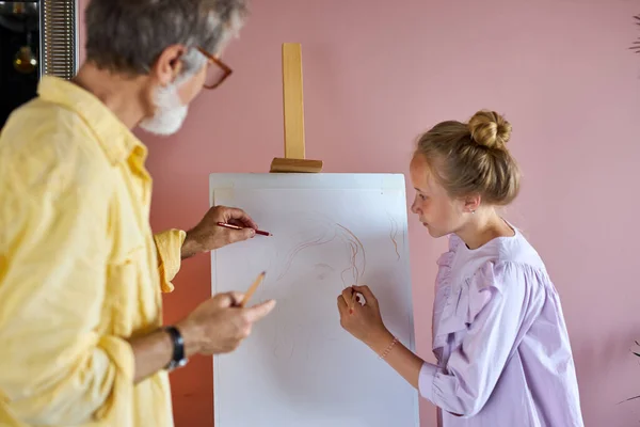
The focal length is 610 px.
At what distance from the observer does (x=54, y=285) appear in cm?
74

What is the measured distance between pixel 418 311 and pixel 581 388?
60 cm

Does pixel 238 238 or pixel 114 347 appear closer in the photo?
pixel 114 347

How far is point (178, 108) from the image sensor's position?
0.96m

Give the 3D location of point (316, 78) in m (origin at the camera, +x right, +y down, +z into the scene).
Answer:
(-0.01, -0.39, 1.78)

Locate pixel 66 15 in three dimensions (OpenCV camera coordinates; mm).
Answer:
(-628, -491, 1520)

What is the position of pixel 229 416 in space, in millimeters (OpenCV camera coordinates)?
(-203, 458, 1381)

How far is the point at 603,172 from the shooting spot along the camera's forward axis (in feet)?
6.40

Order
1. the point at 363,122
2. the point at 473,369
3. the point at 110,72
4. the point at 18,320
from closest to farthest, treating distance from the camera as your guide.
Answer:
the point at 18,320, the point at 110,72, the point at 473,369, the point at 363,122

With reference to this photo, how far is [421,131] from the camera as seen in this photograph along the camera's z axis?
1850 mm

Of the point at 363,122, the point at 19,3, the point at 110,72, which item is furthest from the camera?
the point at 363,122

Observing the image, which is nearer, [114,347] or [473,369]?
[114,347]

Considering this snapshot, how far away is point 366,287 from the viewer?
1450 millimetres

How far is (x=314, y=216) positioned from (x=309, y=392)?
1.36 ft

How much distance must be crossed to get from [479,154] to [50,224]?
910 millimetres

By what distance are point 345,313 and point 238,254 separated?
0.28 m

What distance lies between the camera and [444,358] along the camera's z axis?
1382mm

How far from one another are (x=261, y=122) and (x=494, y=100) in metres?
0.72

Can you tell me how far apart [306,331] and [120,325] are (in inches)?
25.1

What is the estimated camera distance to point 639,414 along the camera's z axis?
1984 mm

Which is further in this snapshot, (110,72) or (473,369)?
(473,369)

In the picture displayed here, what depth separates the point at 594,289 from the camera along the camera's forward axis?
195 cm

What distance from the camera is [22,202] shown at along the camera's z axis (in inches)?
29.4
